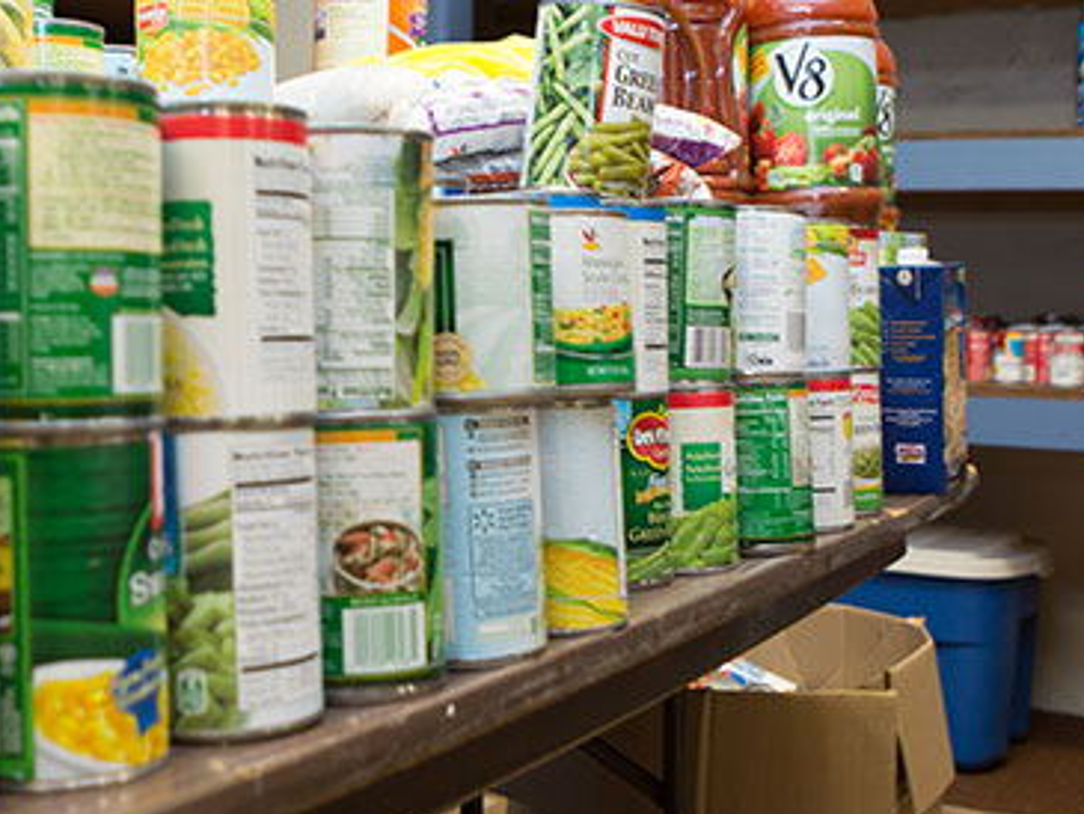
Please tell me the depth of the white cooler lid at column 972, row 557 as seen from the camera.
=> about 3682 millimetres
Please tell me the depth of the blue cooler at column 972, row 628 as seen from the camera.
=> about 3670 millimetres
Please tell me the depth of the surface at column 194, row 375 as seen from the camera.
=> about 1150 millimetres
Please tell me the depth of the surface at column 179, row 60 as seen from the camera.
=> about 1517 millimetres
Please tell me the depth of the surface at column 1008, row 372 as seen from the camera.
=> about 3737 millimetres
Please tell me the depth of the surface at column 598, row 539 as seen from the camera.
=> about 1392 millimetres
